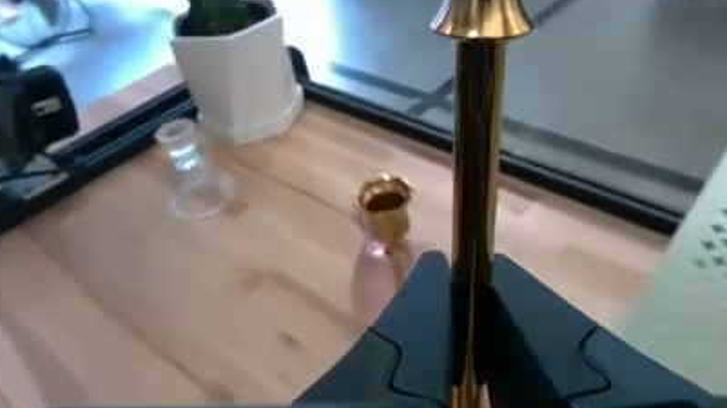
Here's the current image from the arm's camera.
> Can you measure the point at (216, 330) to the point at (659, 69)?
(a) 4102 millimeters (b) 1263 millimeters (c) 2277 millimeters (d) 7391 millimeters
(c)
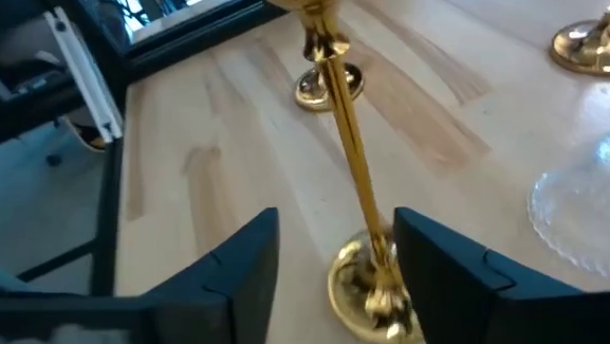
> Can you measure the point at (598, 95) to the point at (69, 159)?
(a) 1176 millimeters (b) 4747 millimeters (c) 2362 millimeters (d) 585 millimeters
(c)
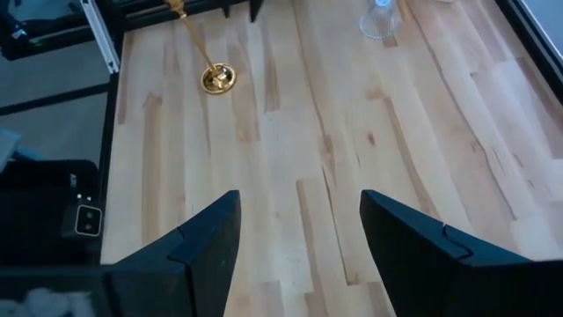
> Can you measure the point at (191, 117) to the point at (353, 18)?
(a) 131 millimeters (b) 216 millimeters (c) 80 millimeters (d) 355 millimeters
(d)
